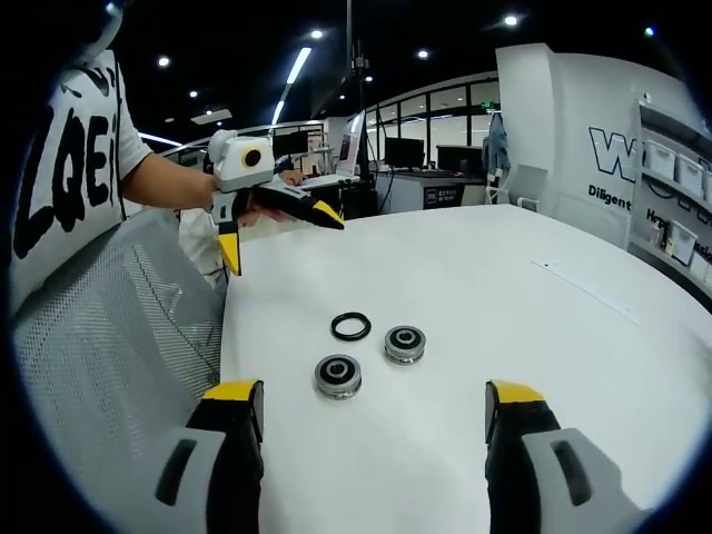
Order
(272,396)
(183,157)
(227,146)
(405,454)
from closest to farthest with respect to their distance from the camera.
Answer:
(405,454) → (272,396) → (227,146) → (183,157)

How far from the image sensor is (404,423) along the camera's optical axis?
163mm

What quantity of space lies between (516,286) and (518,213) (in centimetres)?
67.9

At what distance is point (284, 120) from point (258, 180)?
5228 mm

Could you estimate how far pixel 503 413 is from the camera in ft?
0.325

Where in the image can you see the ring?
[349, 326]

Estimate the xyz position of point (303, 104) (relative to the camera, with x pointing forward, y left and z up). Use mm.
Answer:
(3621, 1242, 3335)

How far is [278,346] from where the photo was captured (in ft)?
0.809

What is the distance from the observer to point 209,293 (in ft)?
1.026

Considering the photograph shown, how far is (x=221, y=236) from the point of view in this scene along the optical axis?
9.41 inches

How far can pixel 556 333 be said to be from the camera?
228 mm

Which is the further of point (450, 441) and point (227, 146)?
point (227, 146)

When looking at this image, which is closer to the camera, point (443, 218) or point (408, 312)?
point (408, 312)

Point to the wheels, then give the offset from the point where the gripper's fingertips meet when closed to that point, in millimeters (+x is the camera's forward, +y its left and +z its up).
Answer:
(336, 376), offset (63, 30, -26)

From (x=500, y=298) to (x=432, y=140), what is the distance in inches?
167.01

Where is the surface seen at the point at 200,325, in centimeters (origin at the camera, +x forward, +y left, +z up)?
(25.2, 22.0, -6.8)

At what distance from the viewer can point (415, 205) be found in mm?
2137

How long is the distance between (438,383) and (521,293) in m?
0.228

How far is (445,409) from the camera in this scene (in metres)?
0.170
